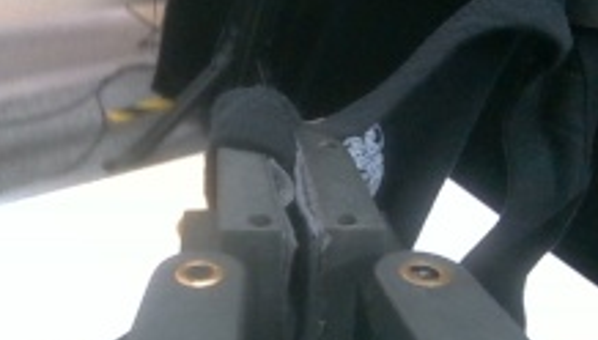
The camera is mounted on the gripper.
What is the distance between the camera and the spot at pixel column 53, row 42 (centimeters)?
About 188.4 cm
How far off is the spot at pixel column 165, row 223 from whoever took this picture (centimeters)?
About 45.8 cm
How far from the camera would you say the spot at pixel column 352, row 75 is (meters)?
About 1.539 m
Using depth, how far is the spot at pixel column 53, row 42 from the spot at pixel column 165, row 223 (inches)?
About 65.5 in
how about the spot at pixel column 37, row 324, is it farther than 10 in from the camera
Yes
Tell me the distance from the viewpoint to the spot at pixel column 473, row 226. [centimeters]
About 54.8 cm
